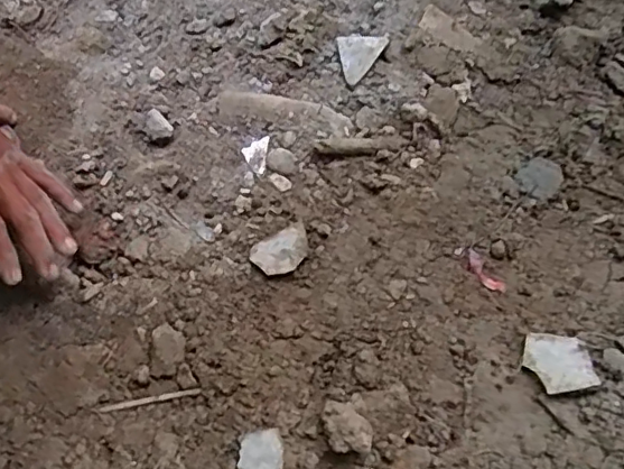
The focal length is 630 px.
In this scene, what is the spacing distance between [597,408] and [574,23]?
407mm

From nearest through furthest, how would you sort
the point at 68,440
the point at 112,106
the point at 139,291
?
the point at 68,440 → the point at 139,291 → the point at 112,106

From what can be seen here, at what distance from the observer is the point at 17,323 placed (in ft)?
1.770

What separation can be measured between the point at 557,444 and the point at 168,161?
42.5 cm

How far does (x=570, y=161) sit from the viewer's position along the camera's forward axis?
2.025 feet

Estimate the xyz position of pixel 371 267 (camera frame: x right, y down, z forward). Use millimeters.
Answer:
(53, 30, 572)

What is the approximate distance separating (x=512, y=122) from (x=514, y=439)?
30.3cm

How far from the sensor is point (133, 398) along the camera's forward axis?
53.0 centimetres

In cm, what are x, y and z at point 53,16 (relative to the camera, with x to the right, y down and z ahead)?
(-29.2, -24.5, 69.3)

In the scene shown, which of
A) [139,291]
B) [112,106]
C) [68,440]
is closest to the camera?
[68,440]

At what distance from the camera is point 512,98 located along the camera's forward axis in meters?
0.644

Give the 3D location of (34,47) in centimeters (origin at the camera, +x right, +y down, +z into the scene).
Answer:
(-30.3, -20.4, 67.2)

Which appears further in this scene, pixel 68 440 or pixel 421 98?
pixel 421 98

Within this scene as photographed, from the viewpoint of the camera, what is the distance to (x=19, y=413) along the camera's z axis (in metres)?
0.504

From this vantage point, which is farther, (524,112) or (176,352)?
(524,112)

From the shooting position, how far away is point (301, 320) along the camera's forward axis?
55.4 centimetres

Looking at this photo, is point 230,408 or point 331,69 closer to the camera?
point 230,408

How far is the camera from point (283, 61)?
64.2 cm

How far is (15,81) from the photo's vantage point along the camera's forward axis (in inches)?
25.70

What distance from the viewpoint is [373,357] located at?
54.0cm

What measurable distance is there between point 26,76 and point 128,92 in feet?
0.398

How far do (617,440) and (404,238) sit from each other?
238mm
